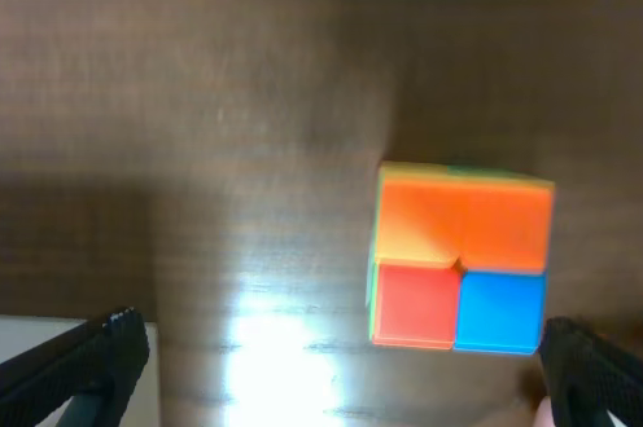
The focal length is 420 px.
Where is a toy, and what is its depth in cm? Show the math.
Pixel: (463, 219)
Opposite edges: (372, 251), (545, 267)
Size in the image = sqrt((545 - 372)^2 + (267 - 251)^2) = 174 px
True size: about 5.0 cm
Distance from the camera = focal length * true size / size in the image = 420 * 5.0 / 174 = 12.1 cm
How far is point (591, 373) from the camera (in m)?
0.08
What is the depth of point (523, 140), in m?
0.17
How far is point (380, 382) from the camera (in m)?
0.18
